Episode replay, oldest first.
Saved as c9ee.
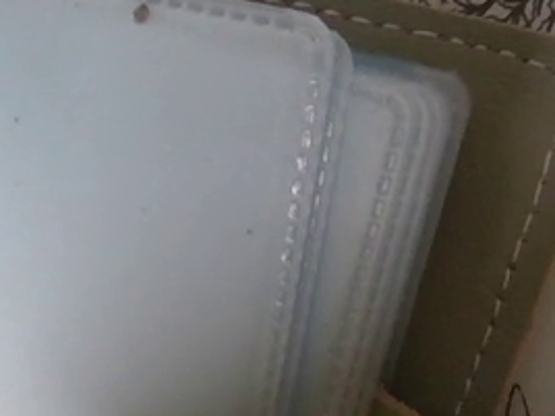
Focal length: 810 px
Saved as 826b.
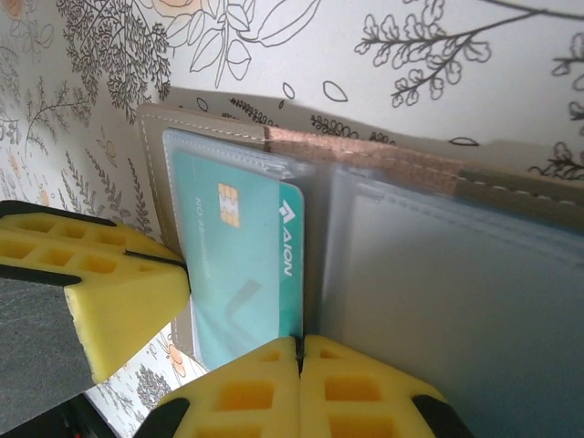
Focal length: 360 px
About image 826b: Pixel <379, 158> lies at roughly 74 mm from the camera.
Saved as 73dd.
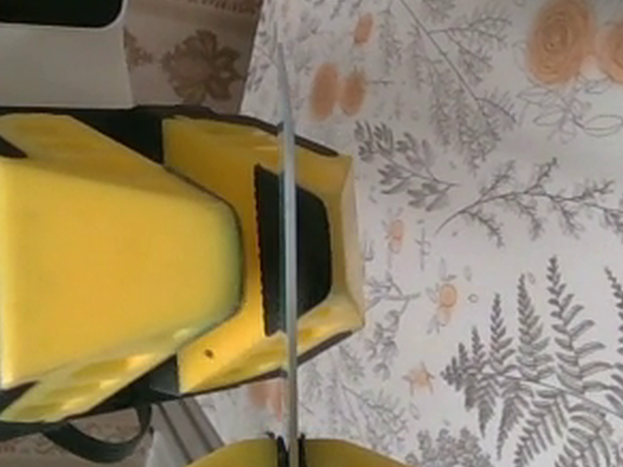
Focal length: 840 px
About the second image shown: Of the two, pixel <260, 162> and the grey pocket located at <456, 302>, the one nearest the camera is the grey pocket located at <456, 302>.
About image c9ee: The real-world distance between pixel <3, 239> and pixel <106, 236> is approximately 13 mm.
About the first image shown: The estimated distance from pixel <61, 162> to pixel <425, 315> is 41 mm.
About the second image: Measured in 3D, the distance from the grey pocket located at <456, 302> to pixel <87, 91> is 168 mm.
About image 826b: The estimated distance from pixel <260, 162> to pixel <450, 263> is 49 mm.
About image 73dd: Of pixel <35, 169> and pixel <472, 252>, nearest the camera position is pixel <35, 169>.
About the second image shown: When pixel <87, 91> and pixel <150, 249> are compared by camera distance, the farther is pixel <87, 91>.
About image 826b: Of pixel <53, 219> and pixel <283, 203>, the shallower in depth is pixel <283, 203>.
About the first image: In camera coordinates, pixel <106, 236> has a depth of 82 mm.
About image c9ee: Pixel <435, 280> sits 83 mm from the camera.
